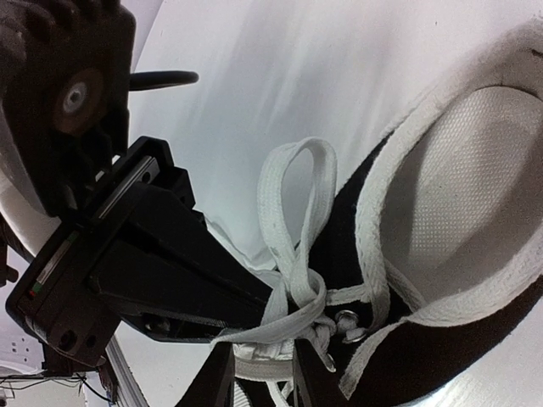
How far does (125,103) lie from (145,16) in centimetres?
56.7

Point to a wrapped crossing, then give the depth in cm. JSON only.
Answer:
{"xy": [319, 315], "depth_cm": 9.2}

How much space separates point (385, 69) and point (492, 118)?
8.2cm

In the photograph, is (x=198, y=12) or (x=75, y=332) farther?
(x=198, y=12)

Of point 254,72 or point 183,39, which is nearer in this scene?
point 254,72

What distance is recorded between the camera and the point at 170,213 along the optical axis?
0.332 ft

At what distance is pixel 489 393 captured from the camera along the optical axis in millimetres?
85

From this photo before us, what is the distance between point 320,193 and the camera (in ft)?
0.341

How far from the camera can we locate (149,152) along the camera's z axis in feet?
0.419

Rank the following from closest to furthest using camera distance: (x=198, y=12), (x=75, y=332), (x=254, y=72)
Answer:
1. (x=75, y=332)
2. (x=254, y=72)
3. (x=198, y=12)

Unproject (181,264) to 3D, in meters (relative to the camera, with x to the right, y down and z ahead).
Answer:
(-0.028, 0.021, 0.095)

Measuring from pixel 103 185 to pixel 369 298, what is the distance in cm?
10.9

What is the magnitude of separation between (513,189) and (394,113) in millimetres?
79

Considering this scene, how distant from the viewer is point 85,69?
0.150ft

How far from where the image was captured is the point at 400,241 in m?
0.102

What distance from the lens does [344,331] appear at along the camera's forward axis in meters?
0.092

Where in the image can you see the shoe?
(424, 356)

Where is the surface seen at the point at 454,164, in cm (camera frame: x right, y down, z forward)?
(6.5, -1.4, 8.5)

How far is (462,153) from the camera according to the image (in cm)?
8.3
